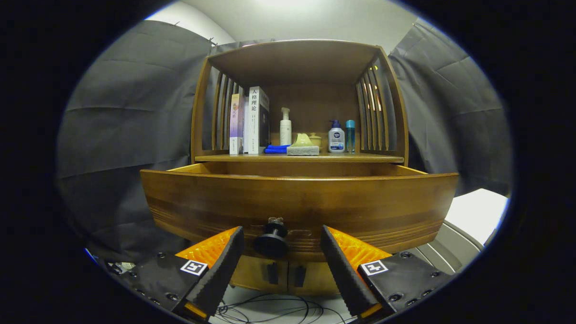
Operator: Can you see whether the surface at (339,128) or the surface at (157,166) is farther from the camera?
Robot: the surface at (157,166)
Operator: Need depth of the drawer at (299,205) from the camera.
Robot: ~5.8 inches
Operator: Locate a white-and-blue bottle with one point.
Robot: (336,138)
